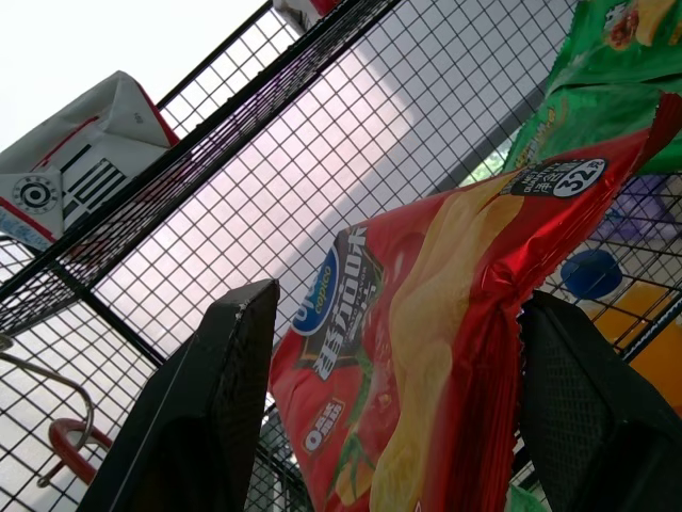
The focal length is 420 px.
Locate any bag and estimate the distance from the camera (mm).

x=416, y=353, 87 millimetres

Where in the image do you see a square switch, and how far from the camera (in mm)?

Not in view

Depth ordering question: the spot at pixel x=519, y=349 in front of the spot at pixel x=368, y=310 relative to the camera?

Yes

